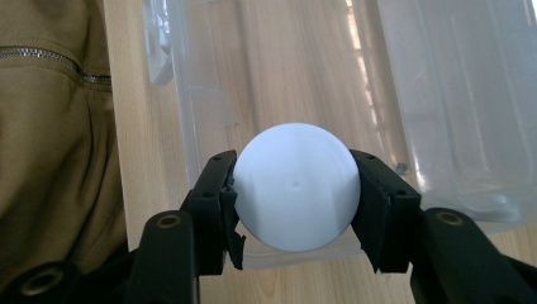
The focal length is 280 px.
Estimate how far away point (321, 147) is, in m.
0.085
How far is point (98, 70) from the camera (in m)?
0.289
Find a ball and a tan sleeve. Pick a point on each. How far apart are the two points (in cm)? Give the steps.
Ball: at (298, 186), depth ≈ 8.3 cm
Tan sleeve: at (51, 127), depth ≈ 22.9 cm
Difference across the image ≈ 19.3 cm
Depth difference = 22.9 - 8.3 = 14.6 cm
Distance = √(difference across the image² + depth difference²) = √(19.3² + 14.6²) = 24.2 cm
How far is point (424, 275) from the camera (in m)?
0.064
